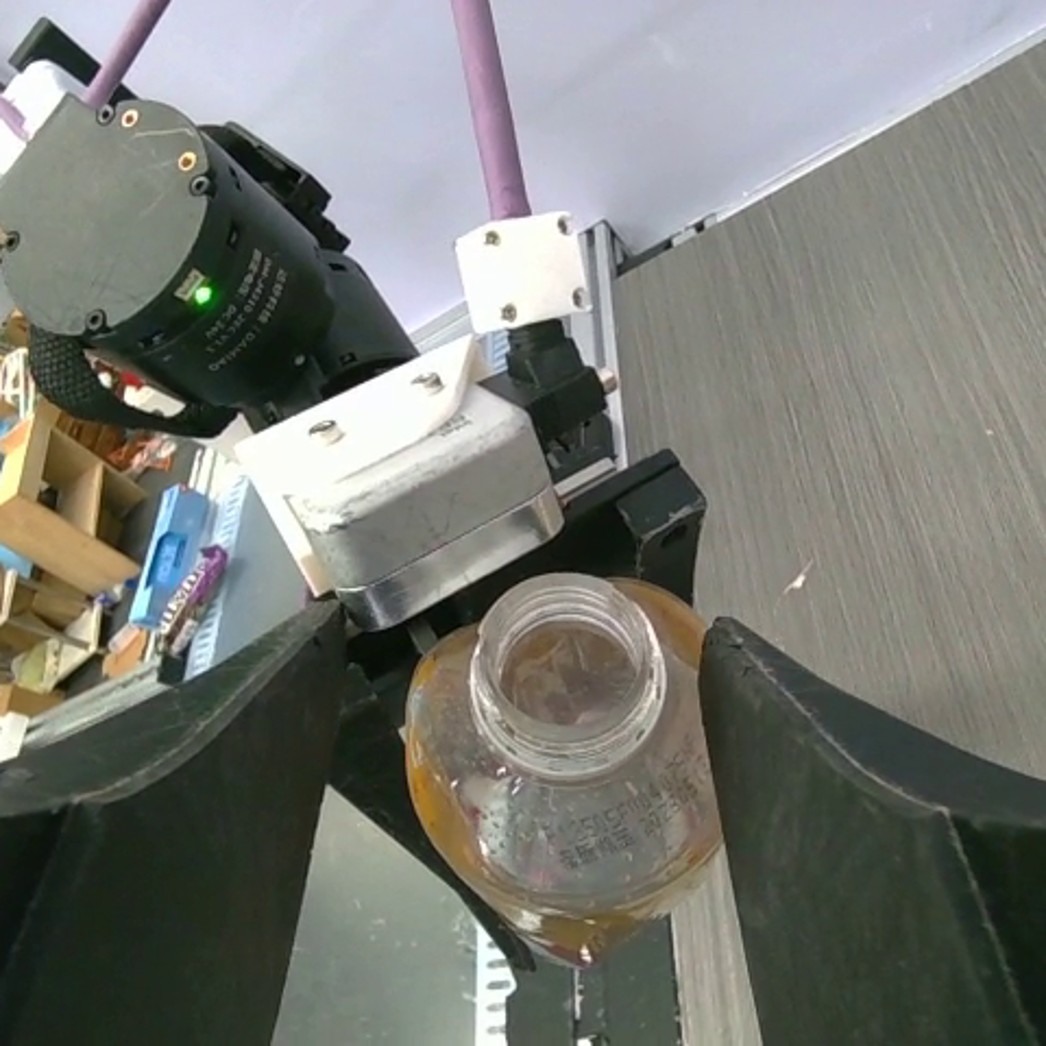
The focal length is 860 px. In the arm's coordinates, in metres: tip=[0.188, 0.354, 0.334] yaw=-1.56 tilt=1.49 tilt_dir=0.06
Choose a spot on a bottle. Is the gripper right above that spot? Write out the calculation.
Bottle: pixel (558, 772)
Where the gripper would land: (532, 633)
Offset right in the picture ≈ 0.001 m
Offset up in the picture ≈ -0.023 m
Picture right, in the arm's axes = (cos(yaw), sin(yaw)) = (cos(-1.56), sin(-1.56)) = (0.011, -1.000)
Picture up, in the arm's axes = (-sin(yaw), cos(yaw)) = (1.000, 0.011)
Move = offset right · picture right + offset up · picture up = 0.001 · (0.011, -1.000) + (-0.023) · (1.000, 0.011) = (-0.023, -0.001) m
New position = tip + move = (0.188, 0.354) + (-0.023, -0.001) = (0.165, 0.353) m
Length of the move = √((-0.023)² + (-0.001)²) = 0.023 m
Lined up (within 0.02 m)? 0.023 ≥ 0.02, so no
